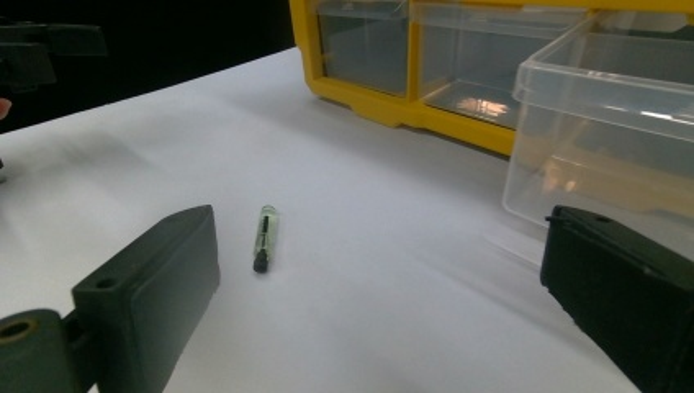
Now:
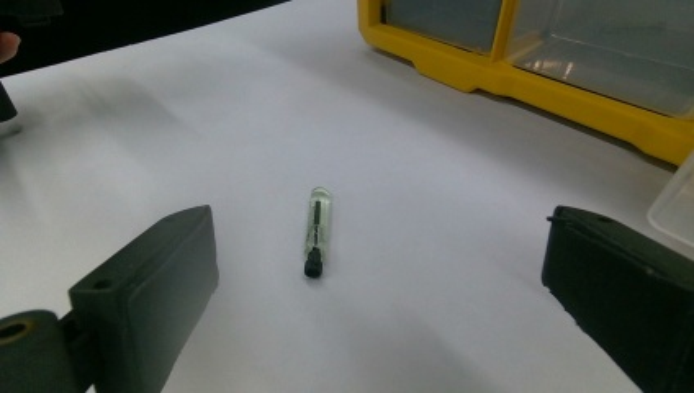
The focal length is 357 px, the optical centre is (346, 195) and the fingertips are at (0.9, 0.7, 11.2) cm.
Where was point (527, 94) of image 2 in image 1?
[439, 125]
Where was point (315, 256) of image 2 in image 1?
[262, 256]
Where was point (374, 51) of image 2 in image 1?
[319, 99]
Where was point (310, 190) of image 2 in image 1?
[260, 209]
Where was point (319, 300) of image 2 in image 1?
[266, 290]
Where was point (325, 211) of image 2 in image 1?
[272, 223]
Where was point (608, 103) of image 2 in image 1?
[496, 129]
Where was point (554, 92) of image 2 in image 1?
[457, 123]
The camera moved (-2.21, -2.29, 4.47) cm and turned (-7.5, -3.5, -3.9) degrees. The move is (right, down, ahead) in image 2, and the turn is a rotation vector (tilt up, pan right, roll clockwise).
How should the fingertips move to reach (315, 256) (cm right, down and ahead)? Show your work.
In image 1: (262, 256)
Lens distortion: small
Corrected for the turn = (262, 256) rotated by (7.5, 3.5, 3.9) degrees = (283, 203)
Shift in y = 203 - 256 = -53 px
Pixels from centre = 203 - 195 = 8 px
Depth = (focal length * move down - pixels from centre * move ahead) / shift = (357 * (-2.29) - 8 * 4.47) / (-53) = (-817.53 - 35.76) / (-53) = -853.29 / (-53) = 16.1 cm
Right of the camera = (x - centre x) * depth / focal length = (315 - 346) * 16.1 / 357 = -1.4 cm
Down from the camera = (y - centre y) * depth / focal length = (256 - 195) * 16.1 / 357 = 2.8 cm
From the fingertips = (right, down, depth) - fingertips = (-1.4, 2.8, 16.1) - (0.9, 0.7, 11.2) = (-2.3, 2.1, 4.9) cm
Between the fingers? no
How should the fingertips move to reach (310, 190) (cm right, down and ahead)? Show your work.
In image 1: (260, 209)
Lens distortion: small
Corrected for the turn = (260, 209) rotated by (7.5, 3.5, 3.9) degrees = (283, 157)
Shift in y = 157 - 190 = -33 px
Pixels from centre = 157 - 195 = -38 px
Depth = (focal length * move down - pixels from centre * move ahead) / shift = (357 * (-2.29) - (-38) * 4.47) / (-33) = (-817.53 - (-169.86)) / (-33) = -647.67 / (-33) = 19.6 cm
Right of the camera = (x - centre x) * depth / focal length = (310 - 346) * 19.6 / 357 = -2.0 cm
Down from the camera = (y - centre y) * depth / focal length = (190 - 195) * 19.6 / 357 = -0.3 cm
From the fingertips = (right, down, depth) - fingertips = (-2.0, -0.3, 19.6) - (0.9, 0.7, 11.2) = (-2.9, -1.0, 8.4) cm
Between the fingers? no
